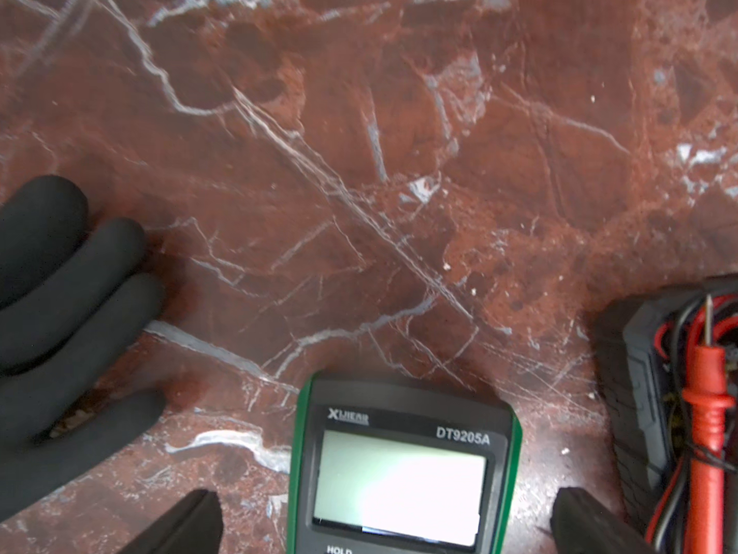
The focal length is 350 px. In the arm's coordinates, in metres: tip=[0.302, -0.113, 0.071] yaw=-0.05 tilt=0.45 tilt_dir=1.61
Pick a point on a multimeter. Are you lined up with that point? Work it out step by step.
Multimeter: at (406, 452)
Spot straight below the gripper: (389, 450)
Error right in the image: about 0.006 m
Error up in the image: about -0.001 m
Image right, in the arm's axes = (cos(yaw), sin(yaw)) = (cos(-0.05), sin(-0.05)) = (0.999, -0.050)
Image up, in the arm's axes = (-sin(yaw), cos(yaw)) = (0.050, 0.999)
Move = error right * image right + error up * image up = 0.006 * (0.999, -0.050) + (-0.001) * (0.050, 0.999) = (0.006, -0.001) m
Goal = tip + move = (0.302, -0.113) + (0.006, -0.001) = (0.308, -0.114) m
Distance to move = sqrt(0.006^2 + (-0.001)^2) = 0.006 m
Lined up (within 0.02 m)? 0.006 < 0.02, so yes
